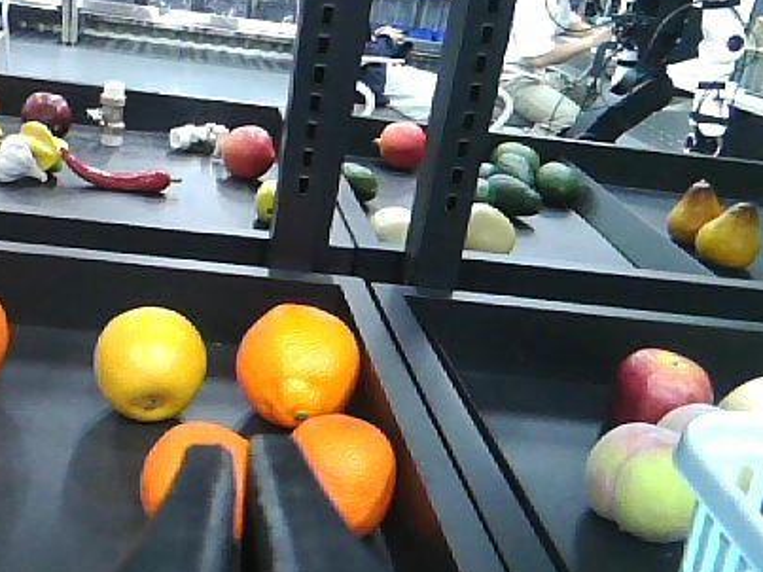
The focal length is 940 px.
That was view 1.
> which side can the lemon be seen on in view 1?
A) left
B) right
A
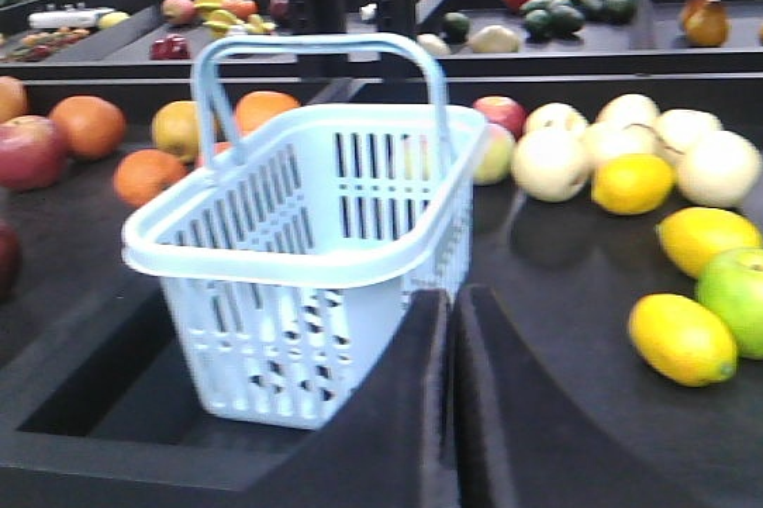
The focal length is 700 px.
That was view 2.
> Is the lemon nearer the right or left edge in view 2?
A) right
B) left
A
